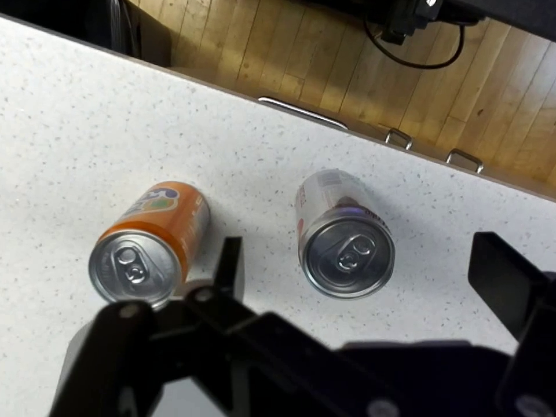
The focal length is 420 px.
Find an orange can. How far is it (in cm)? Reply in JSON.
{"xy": [143, 252], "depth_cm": 24.1}
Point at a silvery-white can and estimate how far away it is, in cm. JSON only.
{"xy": [344, 238], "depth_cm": 23.4}
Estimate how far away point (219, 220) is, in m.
0.346
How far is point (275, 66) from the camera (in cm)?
109.0
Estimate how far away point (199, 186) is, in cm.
33.6
